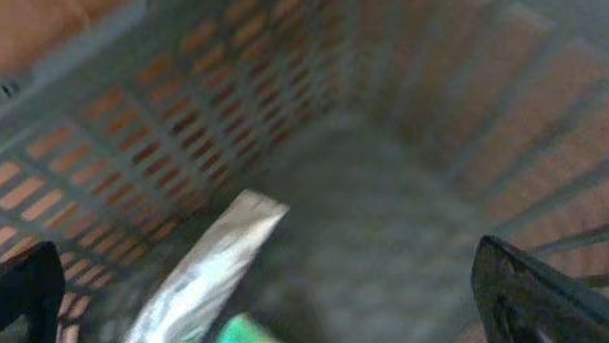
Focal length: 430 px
Need the left-right offset of the white Pantene tube at (179,313) wrt the fingertips. Roughly is fine.
Close to 7 cm left.
How far is the white Pantene tube at (179,313) beyond where the jaws currently end, along the gripper axis? Roughly is fine.
Around 16 cm to go.
